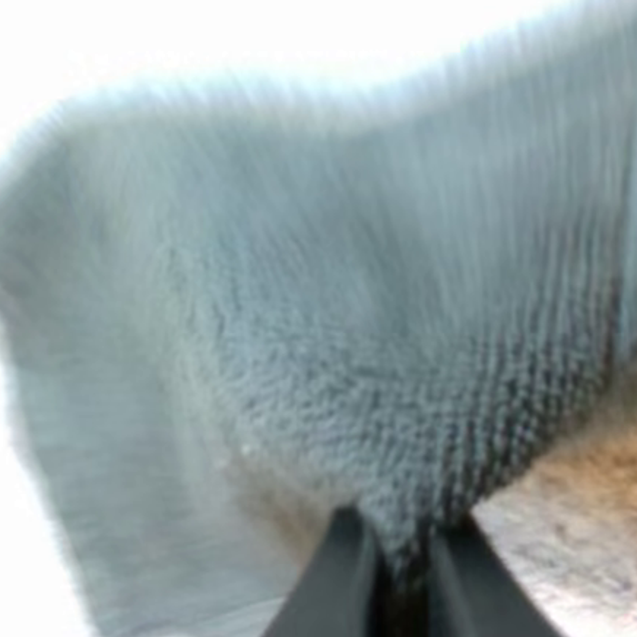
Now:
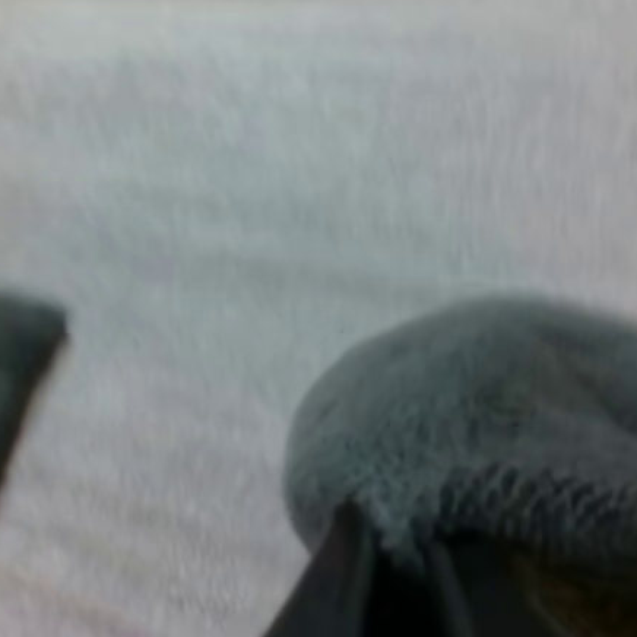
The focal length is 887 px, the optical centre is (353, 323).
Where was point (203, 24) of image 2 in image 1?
out of view
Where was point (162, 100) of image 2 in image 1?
out of view
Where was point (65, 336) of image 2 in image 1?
out of view
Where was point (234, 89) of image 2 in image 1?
out of view
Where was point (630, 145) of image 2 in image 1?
out of view
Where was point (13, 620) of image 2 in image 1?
out of view
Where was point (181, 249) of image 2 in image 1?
out of view
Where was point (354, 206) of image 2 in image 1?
out of view
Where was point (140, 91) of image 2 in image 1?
out of view
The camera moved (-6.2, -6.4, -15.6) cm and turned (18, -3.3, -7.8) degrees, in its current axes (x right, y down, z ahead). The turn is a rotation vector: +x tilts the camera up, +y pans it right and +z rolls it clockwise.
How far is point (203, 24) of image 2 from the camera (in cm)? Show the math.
Same point in image 1: out of view, so can't triangulate
Estimated depth ≈ 57.2 cm
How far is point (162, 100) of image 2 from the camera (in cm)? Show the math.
Same point in image 1: out of view, so can't triangulate
Estimated depth ≈ 56.2 cm
